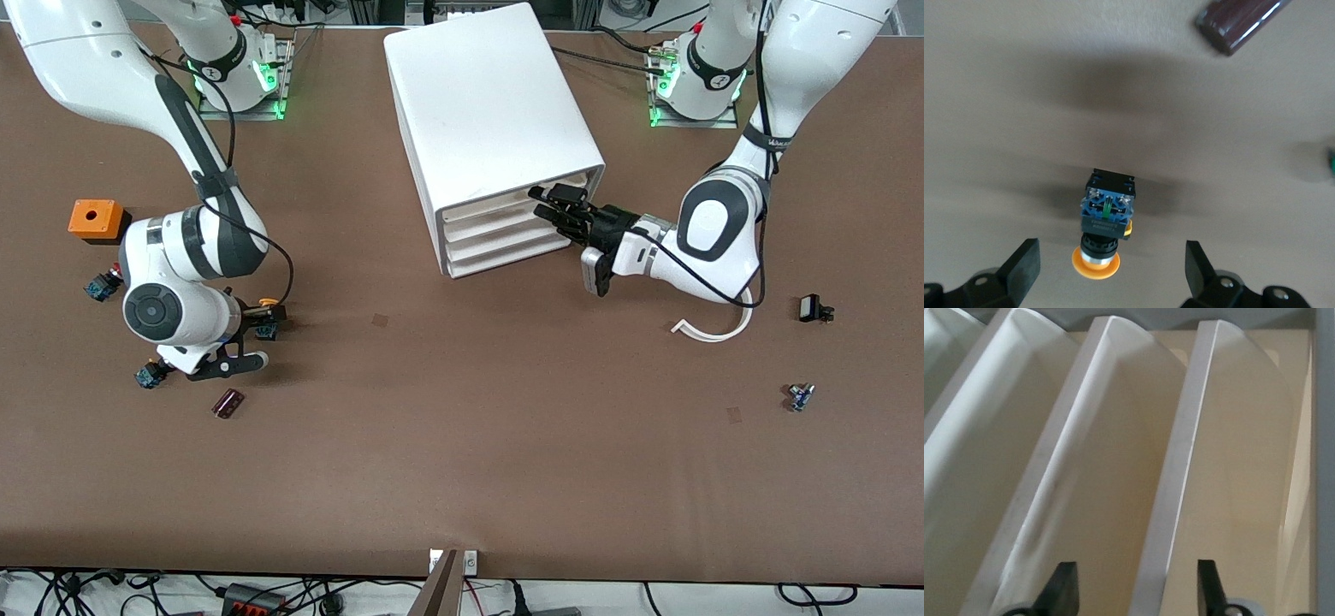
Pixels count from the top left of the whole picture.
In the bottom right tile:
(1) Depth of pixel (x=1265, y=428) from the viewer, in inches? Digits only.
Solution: 9.3
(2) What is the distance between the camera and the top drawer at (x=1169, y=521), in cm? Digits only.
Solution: 16.2
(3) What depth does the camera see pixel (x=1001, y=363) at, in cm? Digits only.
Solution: 24.6
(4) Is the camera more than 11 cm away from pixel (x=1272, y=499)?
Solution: yes
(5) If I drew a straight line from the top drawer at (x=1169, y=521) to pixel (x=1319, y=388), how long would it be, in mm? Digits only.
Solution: 94
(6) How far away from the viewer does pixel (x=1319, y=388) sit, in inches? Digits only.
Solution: 6.7
